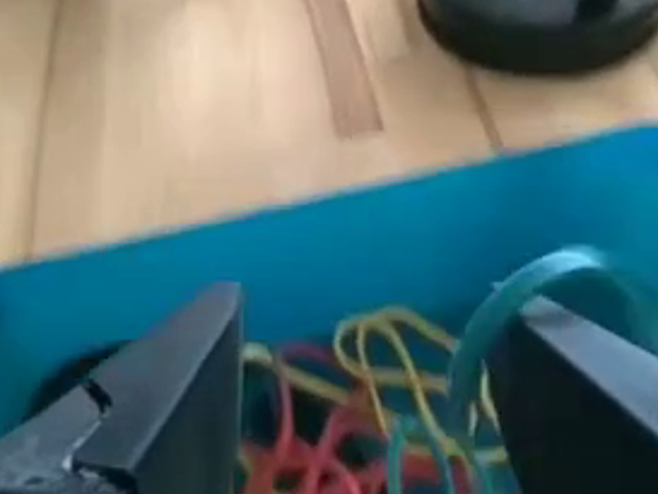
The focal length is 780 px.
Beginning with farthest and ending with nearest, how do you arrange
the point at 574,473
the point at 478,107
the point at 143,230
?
the point at 478,107 > the point at 143,230 > the point at 574,473

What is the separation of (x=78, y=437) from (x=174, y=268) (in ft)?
0.647

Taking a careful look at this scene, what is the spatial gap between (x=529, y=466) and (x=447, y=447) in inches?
6.76

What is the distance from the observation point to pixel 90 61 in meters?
0.413

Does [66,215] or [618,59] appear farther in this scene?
[618,59]

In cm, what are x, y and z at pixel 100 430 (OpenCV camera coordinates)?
(-1.9, 1.5, 6.6)

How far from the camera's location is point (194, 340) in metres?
0.085

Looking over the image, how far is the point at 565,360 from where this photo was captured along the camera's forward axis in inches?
3.31

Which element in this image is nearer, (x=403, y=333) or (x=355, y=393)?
(x=355, y=393)

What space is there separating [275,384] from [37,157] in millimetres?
185

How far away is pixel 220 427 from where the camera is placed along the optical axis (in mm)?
89

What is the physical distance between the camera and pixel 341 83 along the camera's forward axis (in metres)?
0.387

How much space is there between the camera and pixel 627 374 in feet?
0.260

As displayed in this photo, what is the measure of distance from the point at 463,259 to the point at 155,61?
0.213 meters

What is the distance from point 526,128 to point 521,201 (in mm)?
96

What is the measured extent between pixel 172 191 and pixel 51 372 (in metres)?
0.104

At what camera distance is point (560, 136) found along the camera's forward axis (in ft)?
1.159

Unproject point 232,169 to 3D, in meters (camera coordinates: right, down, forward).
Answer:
(-0.044, -0.036, 0.357)

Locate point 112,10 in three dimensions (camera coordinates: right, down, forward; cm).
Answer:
(-12.5, -13.6, 43.9)

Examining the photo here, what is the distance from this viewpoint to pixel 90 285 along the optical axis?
25.7 centimetres

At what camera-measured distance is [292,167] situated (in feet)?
1.166

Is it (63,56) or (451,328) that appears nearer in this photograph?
(451,328)

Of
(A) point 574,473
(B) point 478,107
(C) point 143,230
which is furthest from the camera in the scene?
(B) point 478,107
